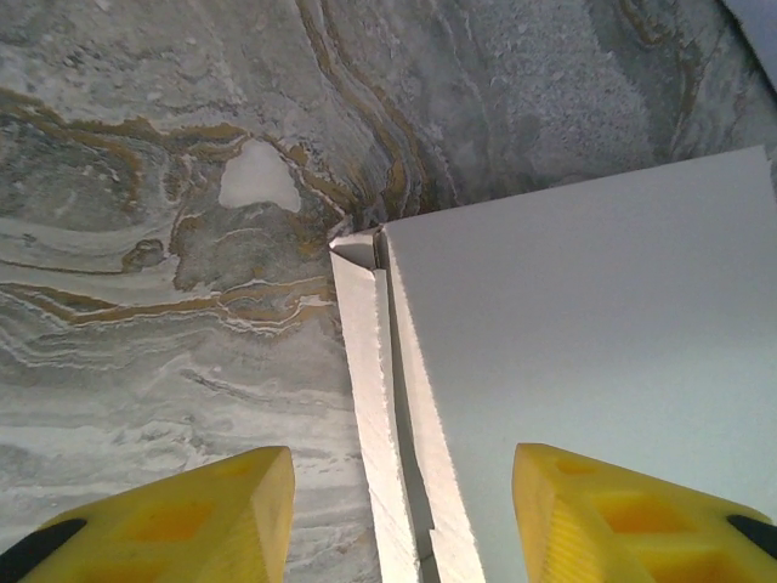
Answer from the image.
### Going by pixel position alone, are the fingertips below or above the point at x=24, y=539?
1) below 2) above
2)

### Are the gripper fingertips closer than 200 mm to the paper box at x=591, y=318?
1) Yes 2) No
1)

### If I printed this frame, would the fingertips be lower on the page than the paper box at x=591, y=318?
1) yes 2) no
1)

